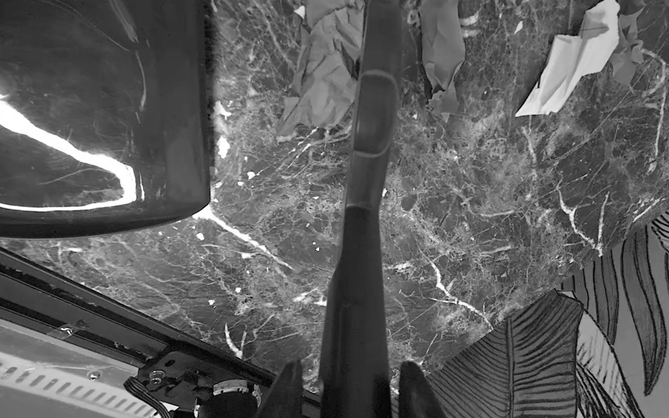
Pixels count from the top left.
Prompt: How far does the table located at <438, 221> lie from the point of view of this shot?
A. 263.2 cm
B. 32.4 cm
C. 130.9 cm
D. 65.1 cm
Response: B

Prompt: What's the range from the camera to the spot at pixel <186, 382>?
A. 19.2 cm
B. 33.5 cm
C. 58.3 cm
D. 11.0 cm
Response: B

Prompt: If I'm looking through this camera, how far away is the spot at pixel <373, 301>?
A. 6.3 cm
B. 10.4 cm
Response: B

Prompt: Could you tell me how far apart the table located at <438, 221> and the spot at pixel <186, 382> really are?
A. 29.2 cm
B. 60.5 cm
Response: A

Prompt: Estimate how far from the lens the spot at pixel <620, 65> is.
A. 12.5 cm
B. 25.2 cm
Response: B

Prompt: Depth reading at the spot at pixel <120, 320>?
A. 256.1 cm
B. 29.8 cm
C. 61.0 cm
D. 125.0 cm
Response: B

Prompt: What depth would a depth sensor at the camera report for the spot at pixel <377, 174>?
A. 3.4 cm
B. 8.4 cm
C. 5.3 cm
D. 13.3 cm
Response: D

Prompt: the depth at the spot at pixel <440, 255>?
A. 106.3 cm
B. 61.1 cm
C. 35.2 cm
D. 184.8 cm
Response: C

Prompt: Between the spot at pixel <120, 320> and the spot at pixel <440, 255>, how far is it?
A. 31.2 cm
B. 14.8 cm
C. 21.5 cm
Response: A

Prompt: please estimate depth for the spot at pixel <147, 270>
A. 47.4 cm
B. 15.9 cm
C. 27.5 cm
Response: C

